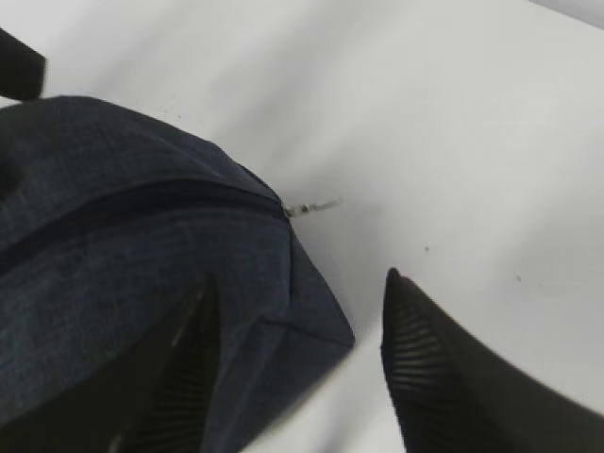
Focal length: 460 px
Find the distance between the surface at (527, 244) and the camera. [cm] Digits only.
26.6
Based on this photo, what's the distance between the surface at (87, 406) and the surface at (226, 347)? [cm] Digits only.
10.1
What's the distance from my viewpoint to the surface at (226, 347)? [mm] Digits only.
166
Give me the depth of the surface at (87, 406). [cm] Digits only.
6.7
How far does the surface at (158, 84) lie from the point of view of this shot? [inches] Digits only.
16.7
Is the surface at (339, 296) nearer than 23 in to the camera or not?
yes
